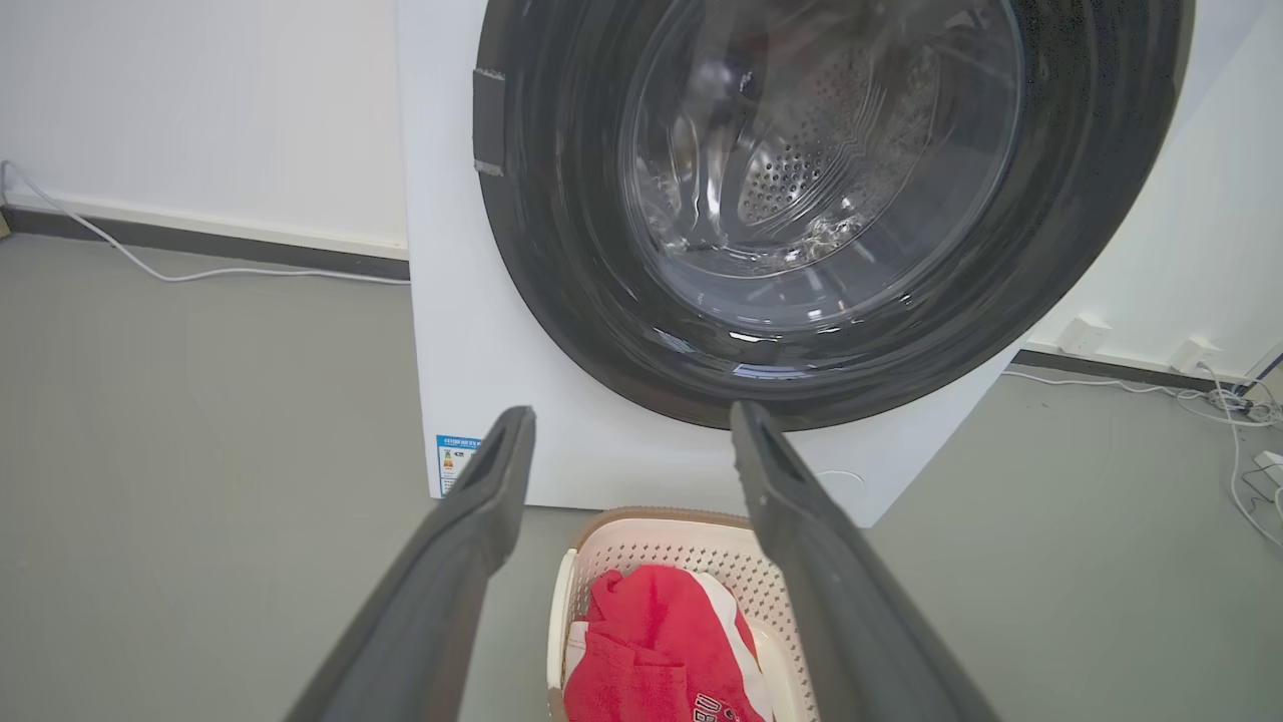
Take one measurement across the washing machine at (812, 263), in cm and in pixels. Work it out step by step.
Real span ≈ 55.2 cm
Endpoints: (411, 263), (1091, 263)
Span in the image = 1091 - 411 = 680 px
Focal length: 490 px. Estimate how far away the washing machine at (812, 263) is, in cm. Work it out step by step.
Distance = focal length × real span / span in the image = 490 × 55.2 / 680 = 39.8 cm
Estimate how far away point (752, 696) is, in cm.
44.0
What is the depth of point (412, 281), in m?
0.401
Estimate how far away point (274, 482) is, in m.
0.576
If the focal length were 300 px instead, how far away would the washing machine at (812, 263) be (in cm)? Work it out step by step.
Distance = focal length × real span / span in the image = 300 × 55.2 / 680 = 24.4 cm
